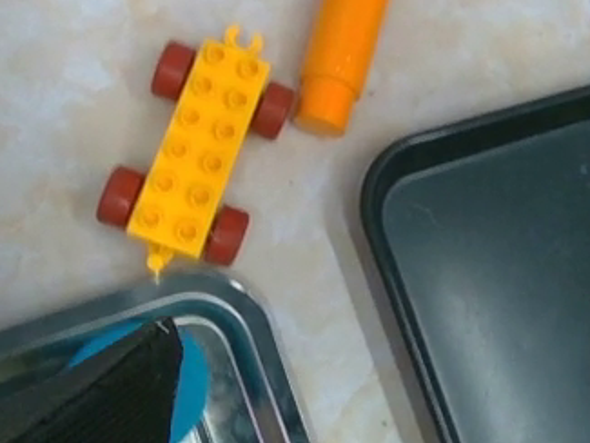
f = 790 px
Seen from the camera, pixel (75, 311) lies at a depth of 349 millimetres.
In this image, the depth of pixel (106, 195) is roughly 342 millimetres.
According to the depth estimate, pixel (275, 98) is 366 millimetres from the camera.
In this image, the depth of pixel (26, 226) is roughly 359 millimetres.
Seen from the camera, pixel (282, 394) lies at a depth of 356 millimetres.
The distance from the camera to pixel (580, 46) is 433 millimetres.
